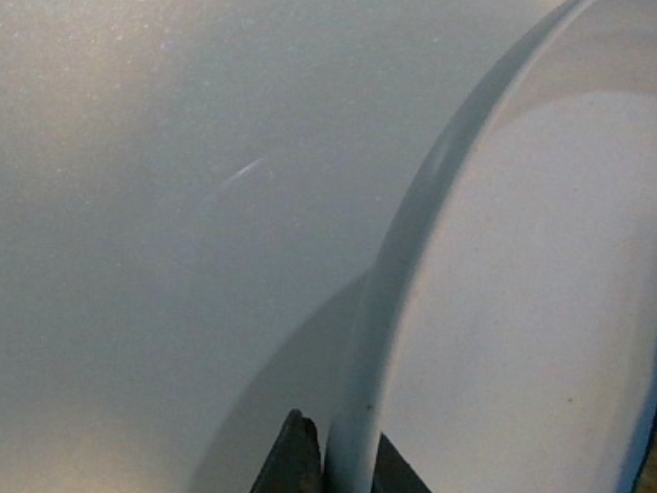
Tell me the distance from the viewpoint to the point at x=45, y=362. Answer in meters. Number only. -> 0.148
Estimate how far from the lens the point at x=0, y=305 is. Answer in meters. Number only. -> 0.145
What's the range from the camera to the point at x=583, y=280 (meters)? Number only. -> 0.146
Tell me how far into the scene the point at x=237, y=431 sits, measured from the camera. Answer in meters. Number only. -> 0.164
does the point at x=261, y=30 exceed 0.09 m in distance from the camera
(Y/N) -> Y
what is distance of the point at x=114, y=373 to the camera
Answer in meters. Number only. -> 0.154
